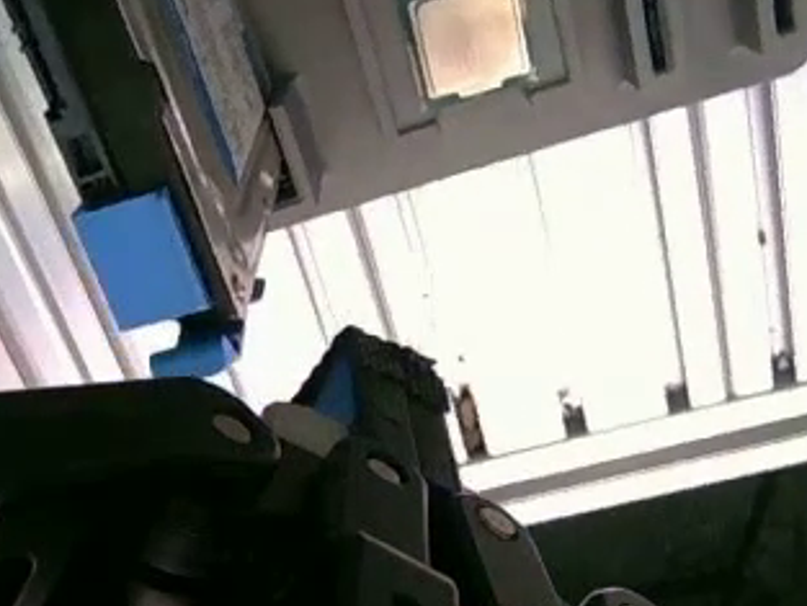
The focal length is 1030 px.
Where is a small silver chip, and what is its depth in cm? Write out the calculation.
Position in the image: (465, 19)
Edges: (417, 46), (520, 25)
Apparent size = sqrt((520 - 417)**2 + (46 - 25)**2) = 105 px
Physical size ~ 3.2 cm
Distance from the camera = focal length * physical size / apparent size = 1030 * 3.2 / 105 = 31.4 cm
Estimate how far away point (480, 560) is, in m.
0.121
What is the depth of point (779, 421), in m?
0.398
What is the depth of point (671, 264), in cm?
36.7
